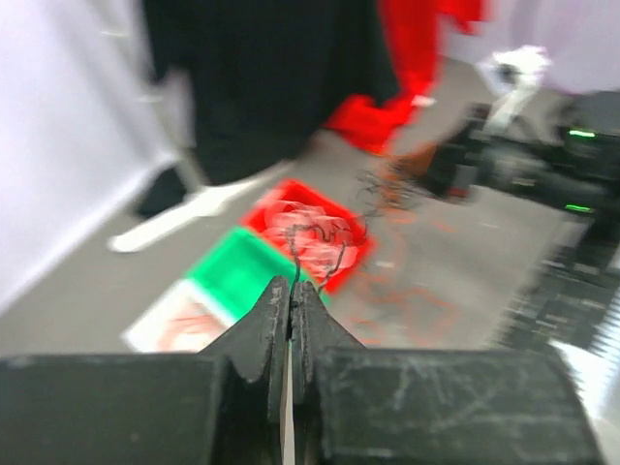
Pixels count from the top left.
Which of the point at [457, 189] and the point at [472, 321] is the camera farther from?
the point at [472, 321]

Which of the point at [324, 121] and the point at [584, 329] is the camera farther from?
the point at [324, 121]

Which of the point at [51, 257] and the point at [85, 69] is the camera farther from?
the point at [51, 257]

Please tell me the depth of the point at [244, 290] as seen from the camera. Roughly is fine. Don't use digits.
twenty-eight inches

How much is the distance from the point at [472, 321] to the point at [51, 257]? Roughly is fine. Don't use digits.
thirty inches

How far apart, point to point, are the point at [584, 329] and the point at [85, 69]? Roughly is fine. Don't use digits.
thirty-four inches

